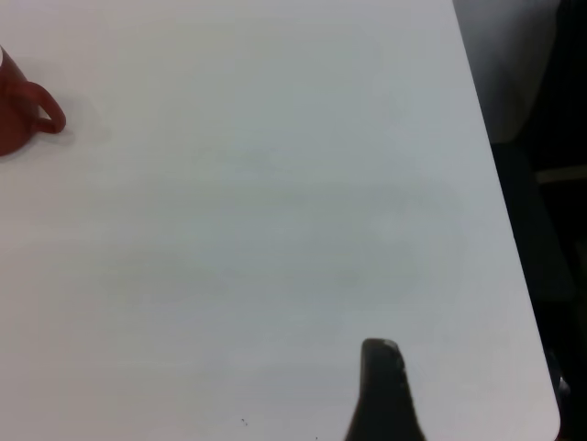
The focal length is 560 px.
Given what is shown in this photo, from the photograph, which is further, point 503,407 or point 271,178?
point 271,178

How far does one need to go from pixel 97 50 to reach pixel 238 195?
0.253 meters

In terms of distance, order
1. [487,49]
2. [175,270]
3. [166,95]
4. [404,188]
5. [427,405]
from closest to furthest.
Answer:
[427,405] → [175,270] → [404,188] → [166,95] → [487,49]

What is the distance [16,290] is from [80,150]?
15.6 cm

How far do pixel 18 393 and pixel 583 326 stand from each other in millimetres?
702

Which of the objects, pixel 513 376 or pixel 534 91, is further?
pixel 534 91

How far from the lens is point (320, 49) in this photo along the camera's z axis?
0.649 meters

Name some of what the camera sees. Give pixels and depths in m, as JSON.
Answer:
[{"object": "red cup", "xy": [23, 114], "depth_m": 0.534}]

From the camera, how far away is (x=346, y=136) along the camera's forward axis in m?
0.589

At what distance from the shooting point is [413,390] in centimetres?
46.4

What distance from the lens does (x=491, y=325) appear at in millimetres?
492

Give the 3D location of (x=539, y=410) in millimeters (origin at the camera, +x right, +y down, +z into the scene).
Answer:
(205, 151, 459)

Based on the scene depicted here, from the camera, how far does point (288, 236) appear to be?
0.530m

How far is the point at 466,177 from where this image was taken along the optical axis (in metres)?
0.566

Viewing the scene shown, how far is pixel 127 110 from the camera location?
59.9 cm

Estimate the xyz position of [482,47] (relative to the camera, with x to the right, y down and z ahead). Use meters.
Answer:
(0.393, -0.360, 1.139)

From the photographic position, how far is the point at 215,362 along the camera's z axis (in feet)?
1.545

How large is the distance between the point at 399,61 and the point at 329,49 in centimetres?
8.1
